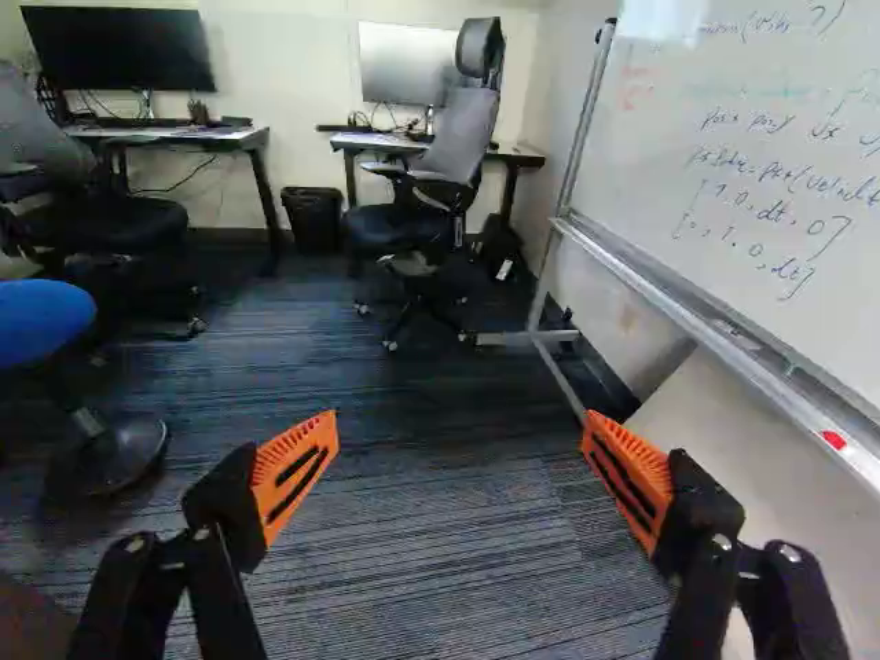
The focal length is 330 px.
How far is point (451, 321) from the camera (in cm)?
174.6
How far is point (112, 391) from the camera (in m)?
1.270
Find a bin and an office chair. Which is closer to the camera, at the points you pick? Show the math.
Bin: at (314, 219), depth ≈ 228.1 cm
Office chair: at (440, 153), depth ≈ 140.9 cm
Compare the depths: 140.9 < 228.1
Closer to the camera: office chair
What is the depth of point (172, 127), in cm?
180.8
